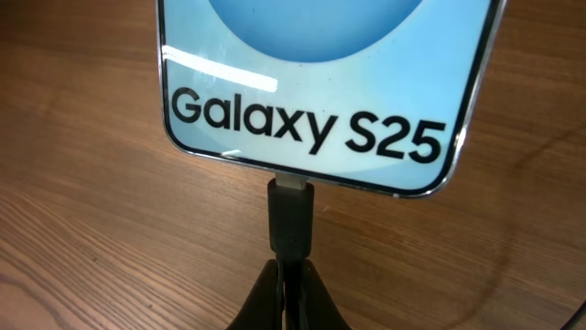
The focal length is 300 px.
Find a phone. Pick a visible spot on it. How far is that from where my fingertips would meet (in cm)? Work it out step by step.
Where the fingertips would meet: at (289, 273), depth ≈ 9.5 cm
Phone: at (320, 88), depth ≈ 6.4 cm
Forward = object depth − fingertip depth = 6.4 − 9.5 = -3.1 cm
Right of the fingertips ≈ 0.7 cm
Down from the fingertips ≈ -5.1 cm
Total distance = √(forward² + right² + down²) = √((-3.1)² + 0.7² + (-5.1)²) = 6.0 cm
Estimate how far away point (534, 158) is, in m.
0.297
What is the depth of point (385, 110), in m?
0.062
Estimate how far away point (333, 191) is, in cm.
33.2
